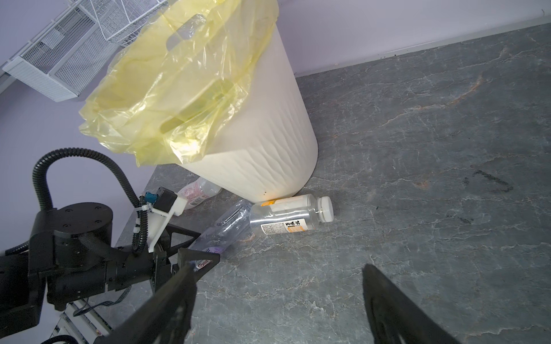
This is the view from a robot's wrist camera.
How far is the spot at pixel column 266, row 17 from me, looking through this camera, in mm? 186 millimetres
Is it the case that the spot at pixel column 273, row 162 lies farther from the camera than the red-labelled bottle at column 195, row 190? No
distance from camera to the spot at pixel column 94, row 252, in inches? 9 inches
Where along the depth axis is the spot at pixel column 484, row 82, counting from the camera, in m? 0.34 metres
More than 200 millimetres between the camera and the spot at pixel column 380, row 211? Yes
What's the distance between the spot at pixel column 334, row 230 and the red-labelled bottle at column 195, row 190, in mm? 327 millimetres
